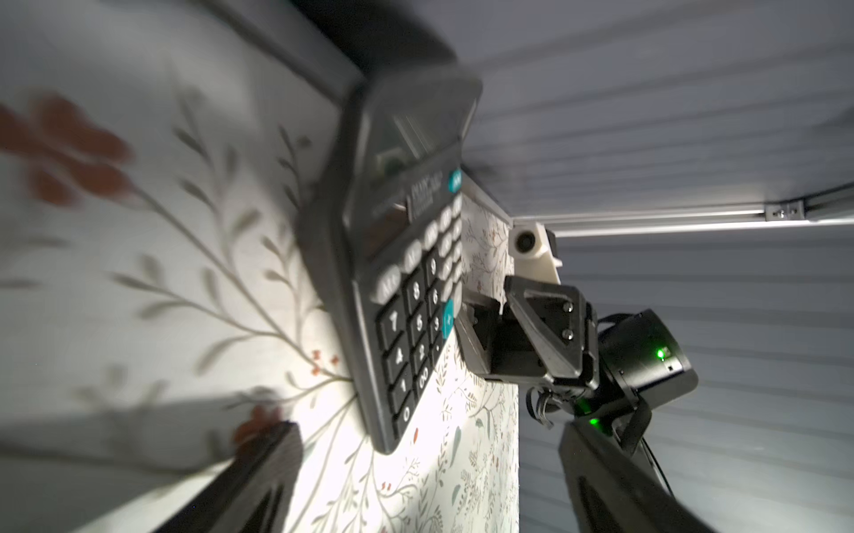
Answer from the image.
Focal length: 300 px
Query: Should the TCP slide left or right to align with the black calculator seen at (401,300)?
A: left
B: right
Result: A
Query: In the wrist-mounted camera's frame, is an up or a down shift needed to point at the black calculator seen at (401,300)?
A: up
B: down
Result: A
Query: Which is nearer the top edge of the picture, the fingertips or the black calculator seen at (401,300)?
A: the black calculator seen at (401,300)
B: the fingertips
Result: A
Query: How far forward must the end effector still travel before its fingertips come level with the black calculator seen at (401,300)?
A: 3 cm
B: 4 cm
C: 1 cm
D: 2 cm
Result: B
